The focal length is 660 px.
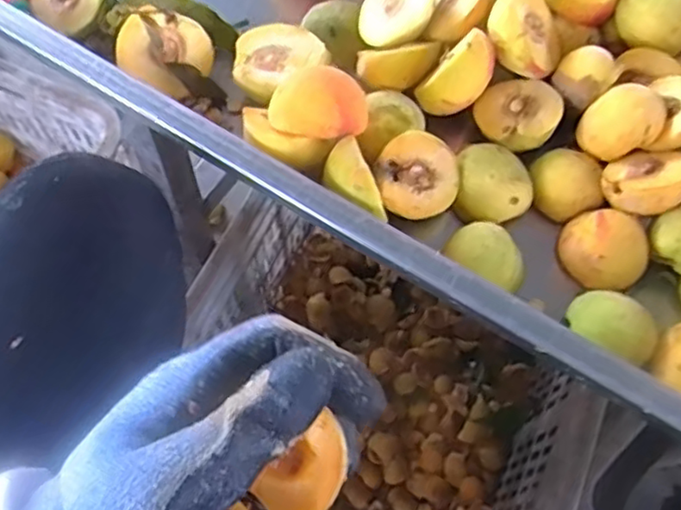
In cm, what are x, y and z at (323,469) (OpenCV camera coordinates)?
(-0.6, 7.6, 23.3)

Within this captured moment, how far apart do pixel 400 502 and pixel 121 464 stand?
0.61 metres

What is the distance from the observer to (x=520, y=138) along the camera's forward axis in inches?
18.68

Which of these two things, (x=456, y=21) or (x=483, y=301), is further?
(x=456, y=21)

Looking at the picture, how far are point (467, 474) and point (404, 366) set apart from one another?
13.8cm

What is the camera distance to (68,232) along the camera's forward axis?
376mm

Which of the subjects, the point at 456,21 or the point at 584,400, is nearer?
the point at 456,21

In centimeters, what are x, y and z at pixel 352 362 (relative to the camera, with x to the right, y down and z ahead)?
(0.5, 3.9, 23.7)

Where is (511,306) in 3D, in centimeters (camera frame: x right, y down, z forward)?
(10.3, 3.1, 39.7)

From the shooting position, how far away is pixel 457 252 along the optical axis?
44.8 cm

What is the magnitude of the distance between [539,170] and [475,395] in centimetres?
36.9

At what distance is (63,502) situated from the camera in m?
0.21

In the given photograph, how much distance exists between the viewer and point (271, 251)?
71.1cm

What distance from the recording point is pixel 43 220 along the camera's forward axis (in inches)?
14.73

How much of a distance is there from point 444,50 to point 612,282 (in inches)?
8.02

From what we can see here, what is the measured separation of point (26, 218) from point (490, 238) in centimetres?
28.7

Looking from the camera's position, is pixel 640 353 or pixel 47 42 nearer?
pixel 640 353

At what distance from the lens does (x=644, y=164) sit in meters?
0.45

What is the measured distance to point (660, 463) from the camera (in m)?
0.70

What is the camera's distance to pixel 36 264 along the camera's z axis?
1.203ft

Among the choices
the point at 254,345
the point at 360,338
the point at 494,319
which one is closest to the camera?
the point at 254,345

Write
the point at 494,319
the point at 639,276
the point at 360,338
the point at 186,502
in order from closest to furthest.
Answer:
the point at 186,502
the point at 494,319
the point at 639,276
the point at 360,338

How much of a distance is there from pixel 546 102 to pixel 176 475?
37.8 cm
